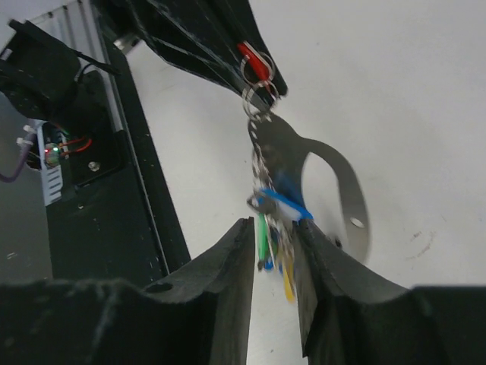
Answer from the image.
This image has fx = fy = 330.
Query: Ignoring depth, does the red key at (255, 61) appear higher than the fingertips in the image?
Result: Yes.
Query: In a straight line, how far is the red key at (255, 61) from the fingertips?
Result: I'd put it at 3.7 inches.
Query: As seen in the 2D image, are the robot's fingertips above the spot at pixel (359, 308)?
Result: Yes.
